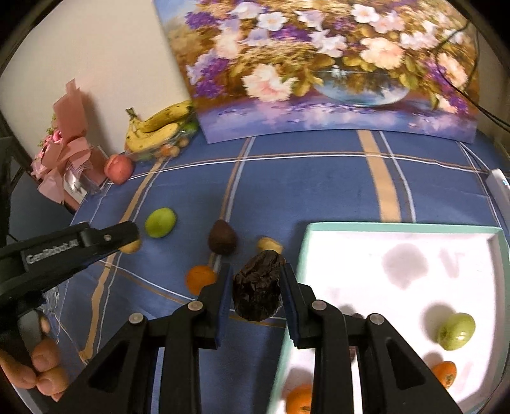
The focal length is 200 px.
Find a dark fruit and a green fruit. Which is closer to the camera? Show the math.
Dark fruit: pixel (222, 240), depth ≈ 21.4 cm
Green fruit: pixel (160, 223), depth ≈ 25.9 cm
Depths: 21.4 < 25.9
Answer: dark fruit
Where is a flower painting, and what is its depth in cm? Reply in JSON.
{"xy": [263, 66], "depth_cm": 24.4}
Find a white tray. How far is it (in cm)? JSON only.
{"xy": [415, 275], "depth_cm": 14.6}
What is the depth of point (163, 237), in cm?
27.5
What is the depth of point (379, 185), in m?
0.208
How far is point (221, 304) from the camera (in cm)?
8.0
